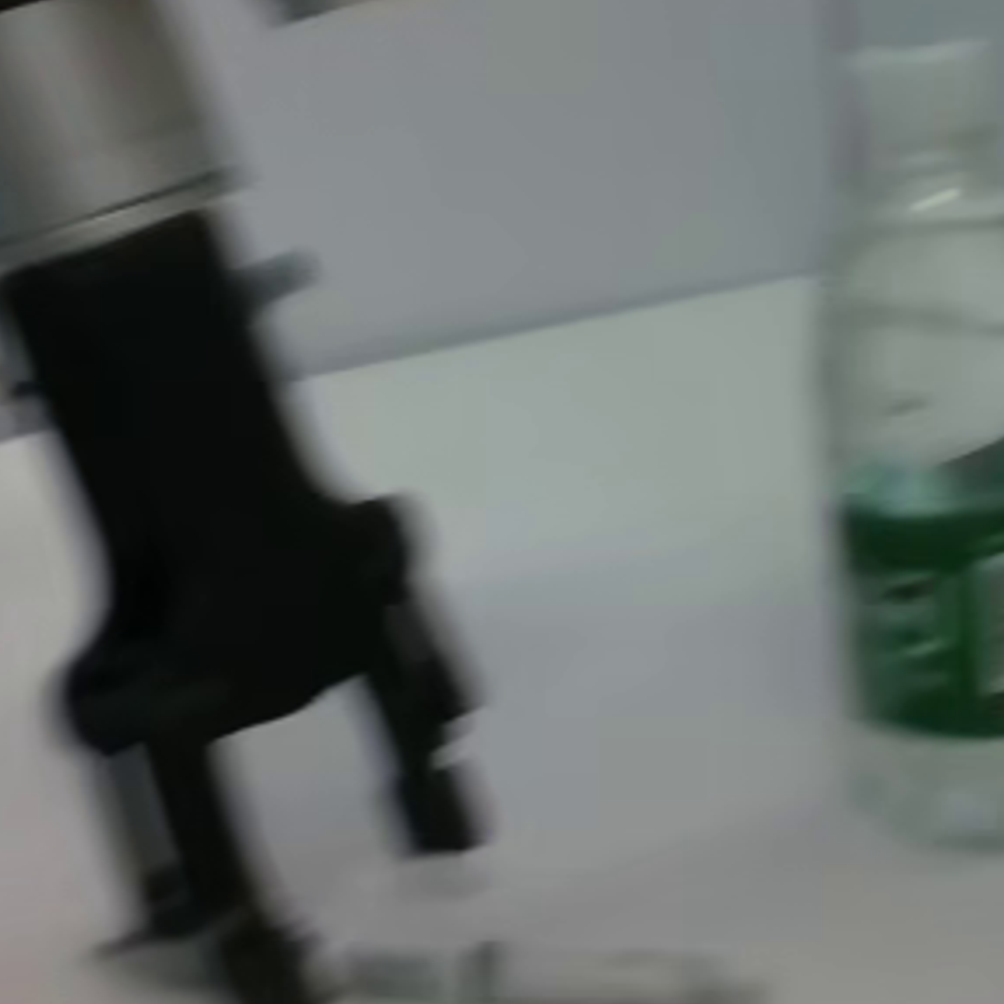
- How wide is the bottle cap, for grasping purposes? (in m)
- Roughly 0.028 m.
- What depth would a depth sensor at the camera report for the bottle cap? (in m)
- Estimated at 0.438 m.
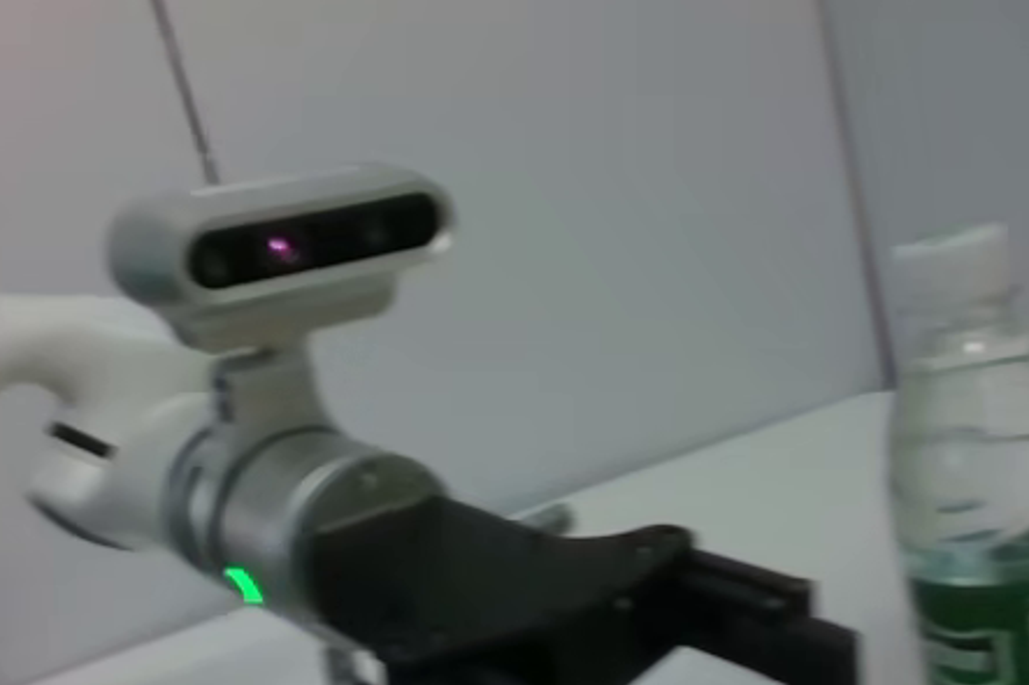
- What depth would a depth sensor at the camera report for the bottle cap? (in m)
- Estimated at 0.391 m.
